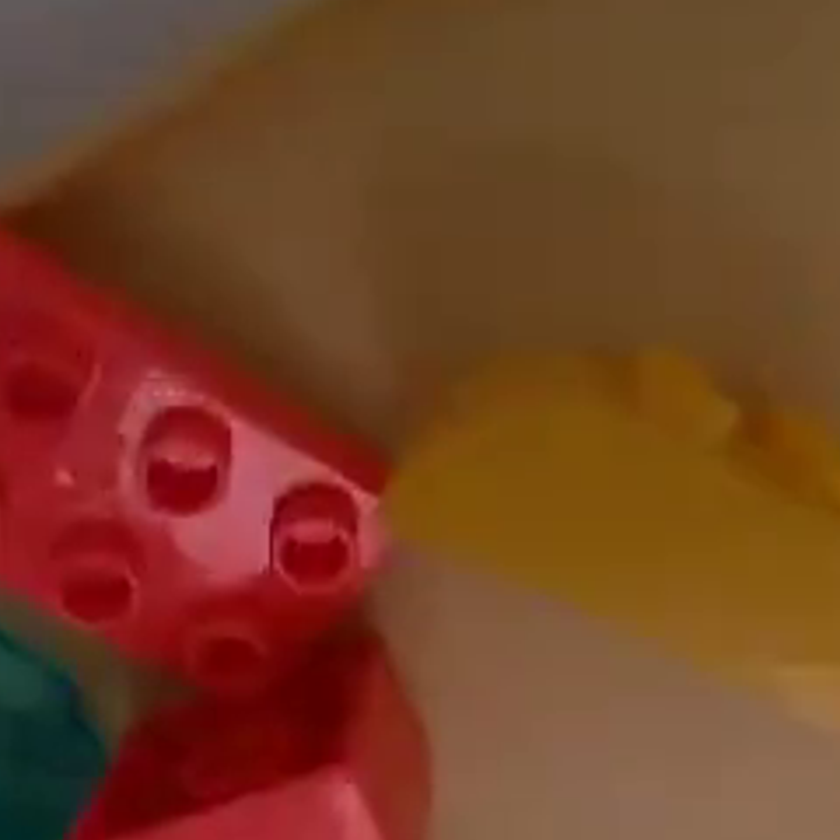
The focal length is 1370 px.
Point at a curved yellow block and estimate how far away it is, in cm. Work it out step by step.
Pixel: (677, 533)
Endpoints: (666, 650), (772, 403)
Size in the image = sqrt((772 - 666)^2 + (650 - 403)^2) = 269 px
Real size: about 2.9 cm
Depth = focal length * real size / size in the image = 1370 * 2.9 / 269 = 14.8 cm
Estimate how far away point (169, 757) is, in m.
0.147
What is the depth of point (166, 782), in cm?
14.4
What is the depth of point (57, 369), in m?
0.137
